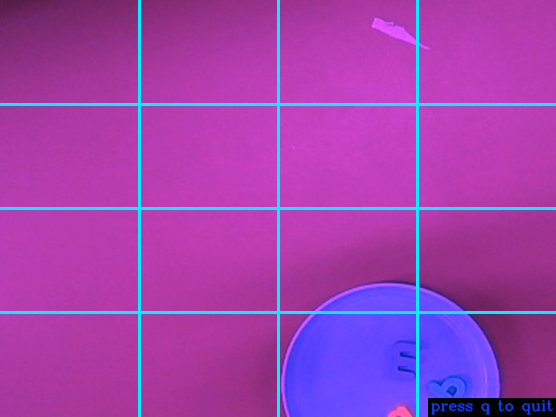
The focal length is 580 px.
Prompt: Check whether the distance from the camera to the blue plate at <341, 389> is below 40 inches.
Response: yes

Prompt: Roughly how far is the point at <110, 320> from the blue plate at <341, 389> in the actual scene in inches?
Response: About 9.2 inches apart.

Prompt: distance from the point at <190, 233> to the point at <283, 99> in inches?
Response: About 6.0 inches apart.

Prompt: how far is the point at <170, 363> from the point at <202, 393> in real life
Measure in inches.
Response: ~1.7 inches

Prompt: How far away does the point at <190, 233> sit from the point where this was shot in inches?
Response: Around 22.1 inches.

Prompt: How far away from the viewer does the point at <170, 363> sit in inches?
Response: 22.6 inches or so.

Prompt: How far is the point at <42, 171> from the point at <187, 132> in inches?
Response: My estimate is 5.8 inches.

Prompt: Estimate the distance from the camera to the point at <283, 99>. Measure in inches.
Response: Approximately 21.1 inches.

